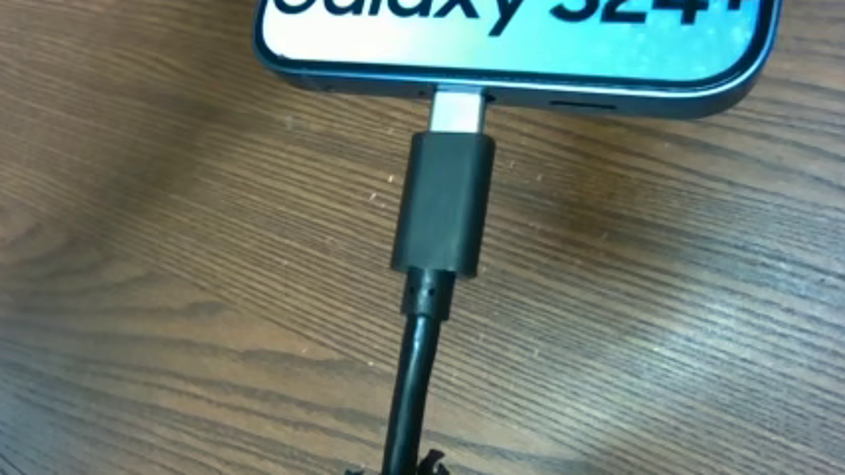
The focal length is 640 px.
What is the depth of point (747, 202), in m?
0.228
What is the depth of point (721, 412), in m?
0.218
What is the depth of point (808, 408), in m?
0.208
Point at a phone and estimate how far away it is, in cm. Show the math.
Pixel: (566, 14)
Edge pixels: (258, 19), (776, 19)
Size in the image = 776 - 258 = 518 px
Physical size: about 7.4 cm
Depth = focal length * physical size / size in the image = 640 * 7.4 / 518 = 9.1 cm
